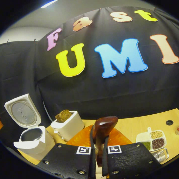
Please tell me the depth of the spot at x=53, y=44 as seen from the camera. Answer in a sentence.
The distance between the lens and the spot at x=53, y=44 is 69.2 centimeters.
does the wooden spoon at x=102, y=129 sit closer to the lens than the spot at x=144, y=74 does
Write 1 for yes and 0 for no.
1
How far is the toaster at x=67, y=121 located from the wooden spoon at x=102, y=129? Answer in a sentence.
The segment joining the toaster at x=67, y=121 and the wooden spoon at x=102, y=129 has a length of 37.9 centimeters.
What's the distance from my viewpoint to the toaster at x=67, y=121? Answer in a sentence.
The distance from the camera to the toaster at x=67, y=121 is 40.0 centimeters.
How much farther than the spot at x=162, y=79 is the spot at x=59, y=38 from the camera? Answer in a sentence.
With the spot at x=162, y=79 set to zero depth, the spot at x=59, y=38 sits at 27.3 centimeters.
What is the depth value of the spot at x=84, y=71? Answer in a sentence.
The spot at x=84, y=71 is at a depth of 61.5 centimeters.
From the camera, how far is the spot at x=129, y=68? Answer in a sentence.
The distance between the camera and the spot at x=129, y=68 comes out to 47.7 centimeters.
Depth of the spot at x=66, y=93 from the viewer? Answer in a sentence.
In this image, the depth of the spot at x=66, y=93 is roughly 72.8 centimeters.
